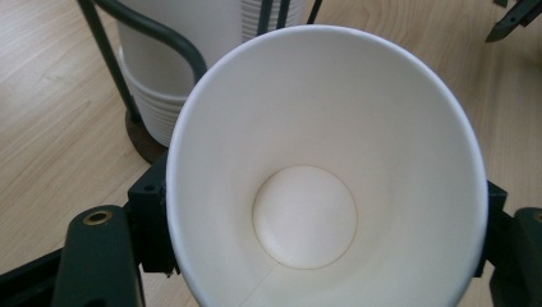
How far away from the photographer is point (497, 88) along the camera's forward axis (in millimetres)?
328

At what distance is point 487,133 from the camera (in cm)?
28.9

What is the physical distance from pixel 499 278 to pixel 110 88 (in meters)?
0.275

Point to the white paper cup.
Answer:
[326, 173]

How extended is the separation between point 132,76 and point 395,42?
0.306m

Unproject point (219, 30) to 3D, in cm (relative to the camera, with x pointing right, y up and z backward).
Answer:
(-2.5, 6.1, -13.6)

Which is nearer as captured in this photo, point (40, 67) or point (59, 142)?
point (59, 142)

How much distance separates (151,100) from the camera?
16.3 cm

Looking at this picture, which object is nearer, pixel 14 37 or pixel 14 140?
pixel 14 140

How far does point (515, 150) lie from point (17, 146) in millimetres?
448

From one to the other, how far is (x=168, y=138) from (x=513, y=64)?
0.430 metres

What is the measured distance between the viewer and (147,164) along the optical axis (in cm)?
21.4

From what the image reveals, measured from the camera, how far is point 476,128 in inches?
11.43

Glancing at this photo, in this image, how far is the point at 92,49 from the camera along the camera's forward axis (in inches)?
10.15

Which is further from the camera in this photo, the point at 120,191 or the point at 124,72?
the point at 120,191

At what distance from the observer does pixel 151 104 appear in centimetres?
16.6

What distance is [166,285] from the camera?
0.582 ft

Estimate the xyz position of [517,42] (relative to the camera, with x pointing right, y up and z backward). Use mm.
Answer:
(340, 153, -381)
